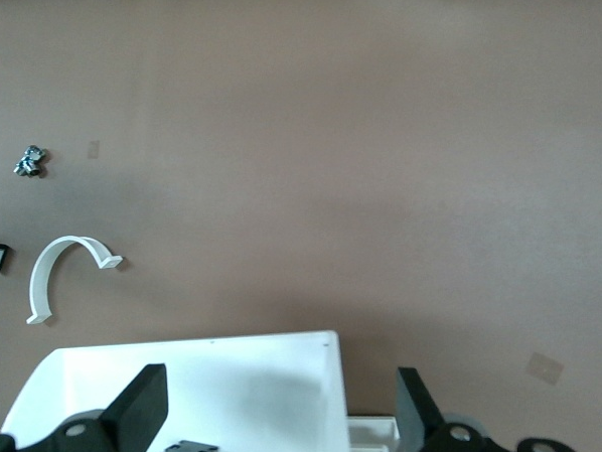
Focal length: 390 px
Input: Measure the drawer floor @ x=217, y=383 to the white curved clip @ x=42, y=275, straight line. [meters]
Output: Around 0.515 m.
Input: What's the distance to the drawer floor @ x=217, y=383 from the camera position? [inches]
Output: Around 11.3 in.
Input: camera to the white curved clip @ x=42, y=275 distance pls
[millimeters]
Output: Around 648 mm.
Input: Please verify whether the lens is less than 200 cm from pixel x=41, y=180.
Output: Yes.
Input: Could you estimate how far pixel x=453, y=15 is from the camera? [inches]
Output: Around 18.0 in.
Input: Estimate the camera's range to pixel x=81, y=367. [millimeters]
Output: Around 339 mm.
